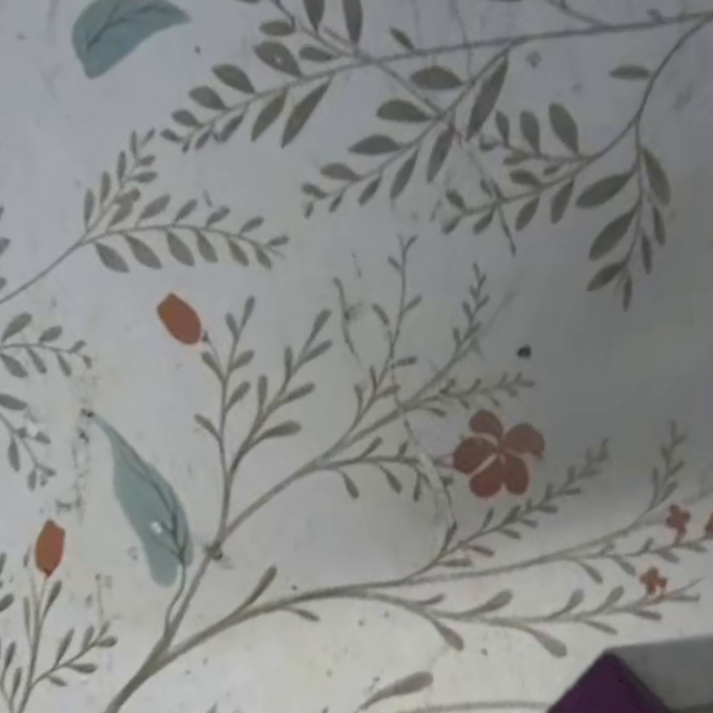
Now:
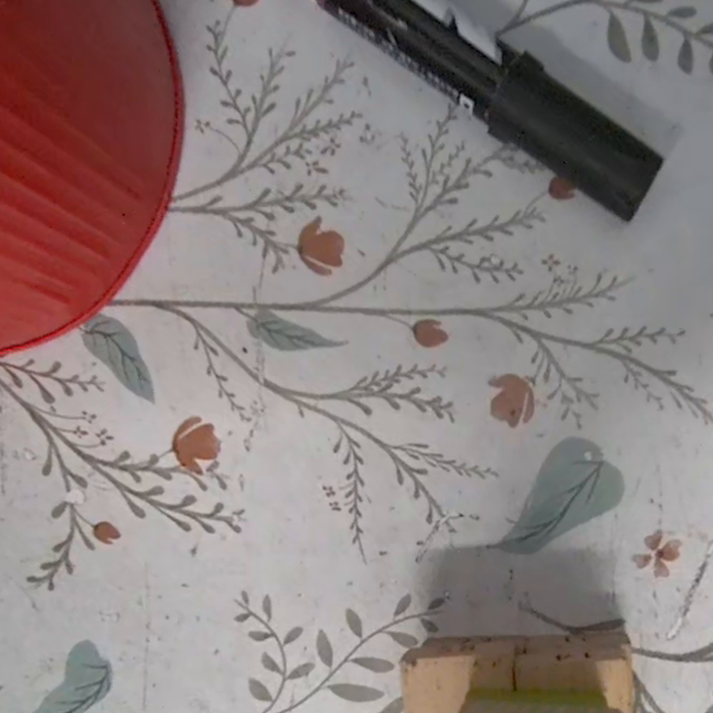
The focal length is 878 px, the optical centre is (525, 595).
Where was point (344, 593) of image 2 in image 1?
out of view
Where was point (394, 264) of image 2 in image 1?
out of view
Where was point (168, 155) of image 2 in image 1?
out of view
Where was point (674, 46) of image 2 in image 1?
out of view
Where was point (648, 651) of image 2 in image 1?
out of view
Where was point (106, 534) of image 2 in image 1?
out of view
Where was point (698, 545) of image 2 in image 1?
out of view
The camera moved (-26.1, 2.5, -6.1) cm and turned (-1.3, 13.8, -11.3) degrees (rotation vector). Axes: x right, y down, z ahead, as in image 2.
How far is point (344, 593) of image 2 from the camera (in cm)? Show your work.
In image 1: out of view, so can't triangulate
Depth ≈ 21.7 cm
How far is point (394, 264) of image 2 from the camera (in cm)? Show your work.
In image 1: out of view, so can't triangulate
Depth ≈ 20.7 cm
